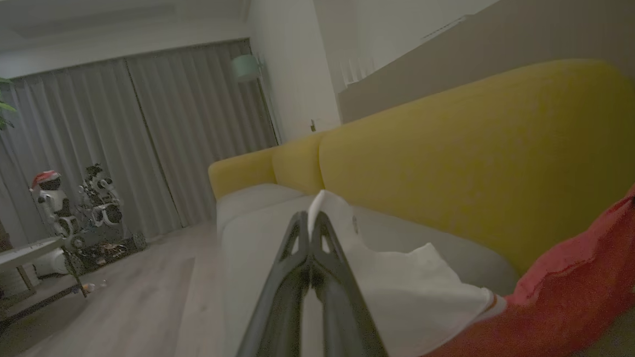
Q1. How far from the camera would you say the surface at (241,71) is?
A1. Around 290.1 centimetres.

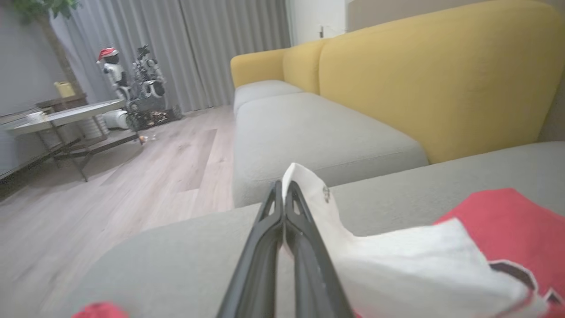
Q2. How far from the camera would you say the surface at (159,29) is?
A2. Around 290.5 centimetres.

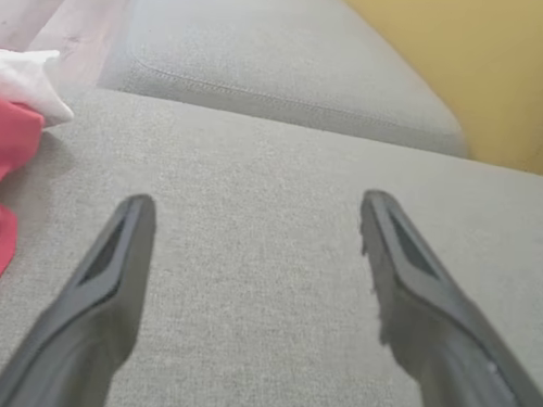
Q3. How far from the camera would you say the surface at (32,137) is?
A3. Around 31.2 centimetres.

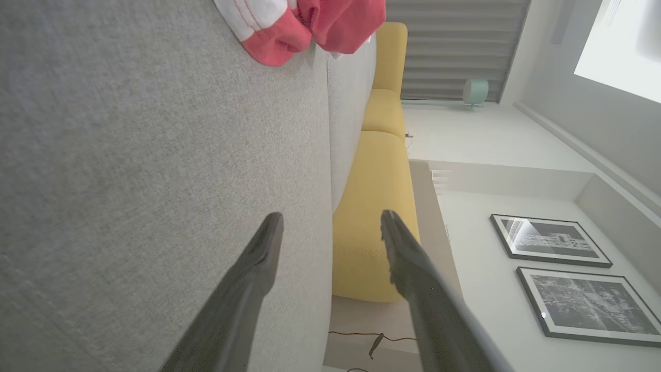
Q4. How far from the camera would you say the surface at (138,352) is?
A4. Around 13.8 centimetres.

